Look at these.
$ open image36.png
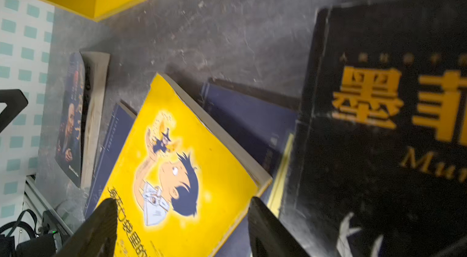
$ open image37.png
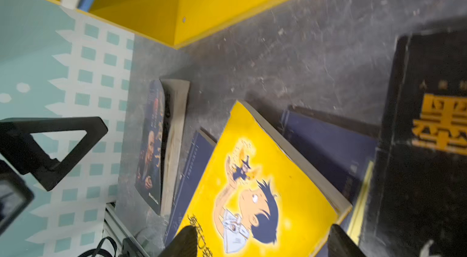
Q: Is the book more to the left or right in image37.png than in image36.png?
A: Right.
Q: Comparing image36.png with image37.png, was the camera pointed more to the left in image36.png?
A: No.
